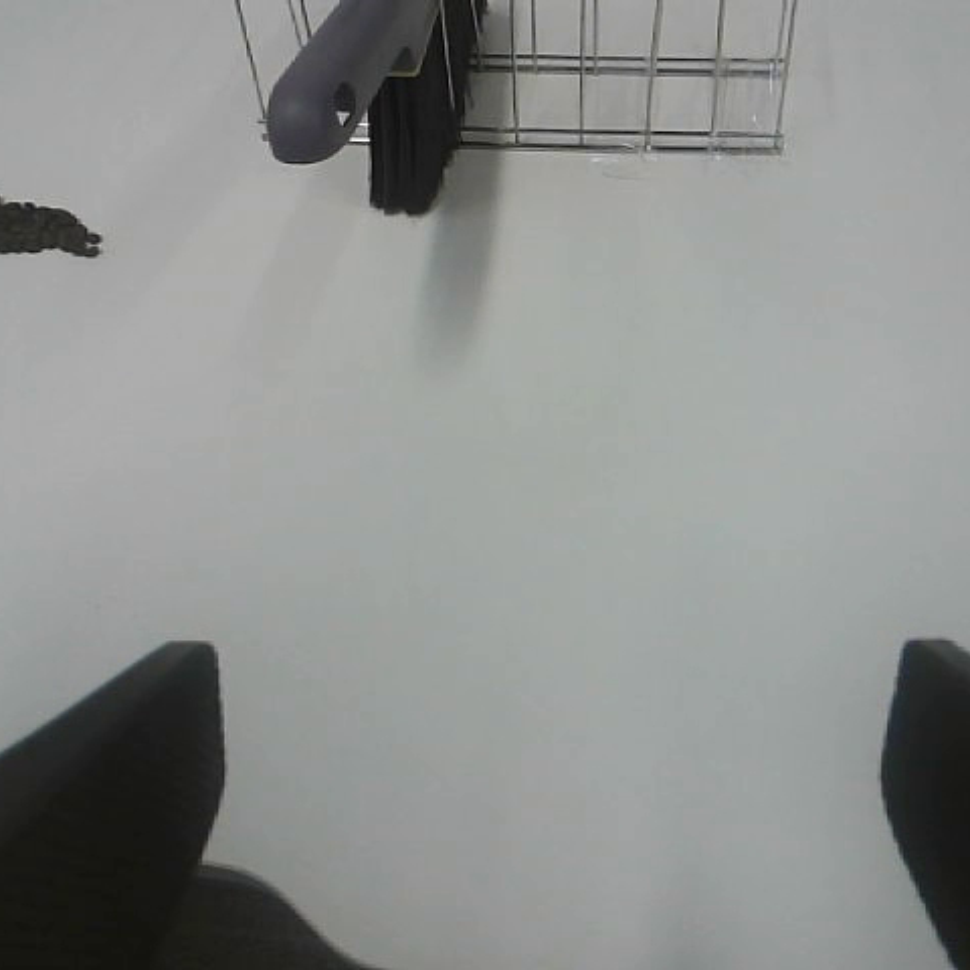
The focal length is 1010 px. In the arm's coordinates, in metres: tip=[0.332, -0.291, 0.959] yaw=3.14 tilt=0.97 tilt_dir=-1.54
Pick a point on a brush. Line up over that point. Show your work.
Brush: at (376, 69)
Going straight down, the gripper lands: below the image
Error right in the image ≈ -0.075 m
Error up in the image ≈ 0.336 m
Image right, in the arm's axes = (cos(yaw), sin(yaw)) = (cos(3.14), sin(3.14)) = (-1.000, 0.002)
Image up, in the arm's axes = (-sin(yaw), cos(yaw)) = (-0.002, -1.000)
Move = error right · image right + error up · image up = -0.075 · (-1.000, 0.002) + 0.336 · (-0.002, -1.000) = (0.074, -0.336) m
Goal = tip + move = (0.332, -0.291) + (0.074, -0.336) = (0.406, -0.627) m
Distance to move = √(0.074² + (-0.336)²) = 0.344 m
Lined up before the move (within 0.02 m)? 0.344 ≥ 0.02, so no
